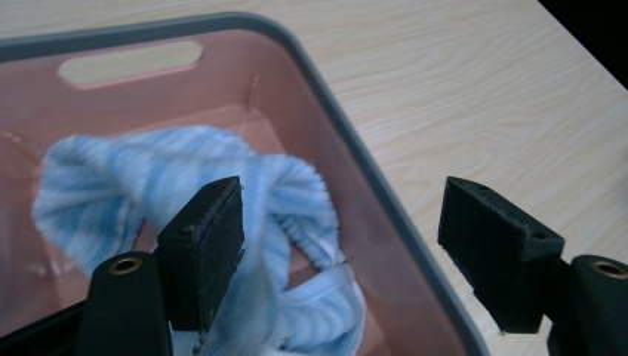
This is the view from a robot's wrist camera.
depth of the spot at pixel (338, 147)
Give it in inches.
8.1 inches
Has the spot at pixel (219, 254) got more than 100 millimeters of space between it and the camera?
no
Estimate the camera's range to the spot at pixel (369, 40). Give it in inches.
14.7 inches
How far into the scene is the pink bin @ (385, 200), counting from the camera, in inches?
7.2 inches
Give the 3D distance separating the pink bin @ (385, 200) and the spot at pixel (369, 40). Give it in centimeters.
25.9 centimeters
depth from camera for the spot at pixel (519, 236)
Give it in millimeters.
69 millimeters
